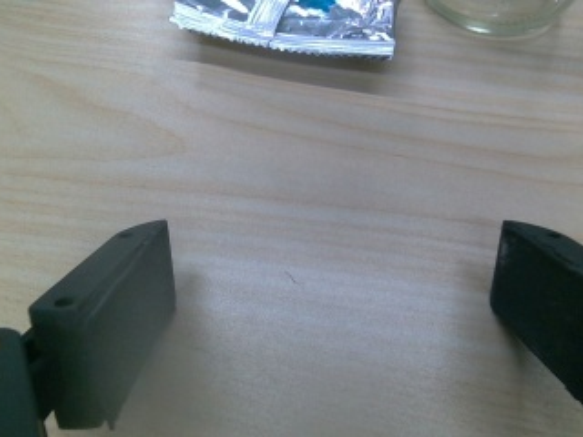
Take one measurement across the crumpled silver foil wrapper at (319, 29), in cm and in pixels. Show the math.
Real size ~ 7.1 cm
Edges: (188, 29), (392, 29)
Size in the image = 392 - 188 = 204 px
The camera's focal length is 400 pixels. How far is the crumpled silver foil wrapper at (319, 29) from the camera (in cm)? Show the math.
Distance from the camera = focal length * real size / size in the image = 400 * 7.1 / 204 = 13.9 cm
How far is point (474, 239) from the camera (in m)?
0.113
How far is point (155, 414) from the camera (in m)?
0.091
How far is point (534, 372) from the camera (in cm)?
9.6
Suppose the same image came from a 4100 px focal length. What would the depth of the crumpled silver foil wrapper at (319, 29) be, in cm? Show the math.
Distance from the camera = focal length * real size / size in the image = 4100 * 7.1 / 204 = 142.7 cm
